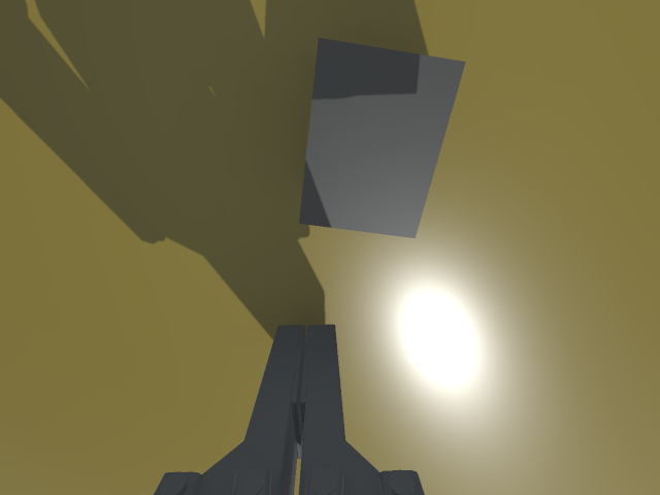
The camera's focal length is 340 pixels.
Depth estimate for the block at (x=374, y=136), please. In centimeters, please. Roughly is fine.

7

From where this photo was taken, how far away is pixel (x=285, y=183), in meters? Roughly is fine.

0.10

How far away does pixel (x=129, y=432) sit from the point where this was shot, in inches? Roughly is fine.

6

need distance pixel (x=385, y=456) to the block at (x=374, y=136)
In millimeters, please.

152

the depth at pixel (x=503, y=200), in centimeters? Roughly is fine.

10

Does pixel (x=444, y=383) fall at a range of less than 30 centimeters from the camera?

Yes.

